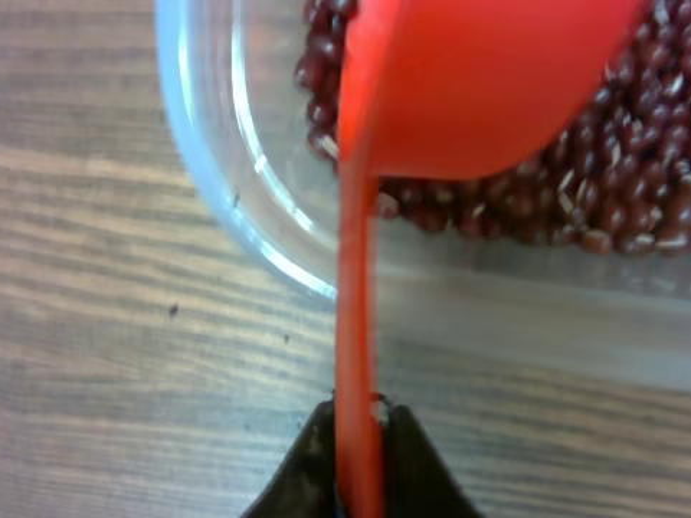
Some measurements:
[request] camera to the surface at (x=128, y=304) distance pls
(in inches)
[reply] approximately 6.2 inches
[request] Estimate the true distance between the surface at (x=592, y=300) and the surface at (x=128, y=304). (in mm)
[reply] approximately 145 millimeters
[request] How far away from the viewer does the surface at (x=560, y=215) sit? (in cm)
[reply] approximately 9.7 centimeters
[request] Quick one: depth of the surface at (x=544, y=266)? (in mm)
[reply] approximately 130 millimeters
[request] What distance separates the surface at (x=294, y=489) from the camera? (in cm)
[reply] approximately 6.1 centimeters
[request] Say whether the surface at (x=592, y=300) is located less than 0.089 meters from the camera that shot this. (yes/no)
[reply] no
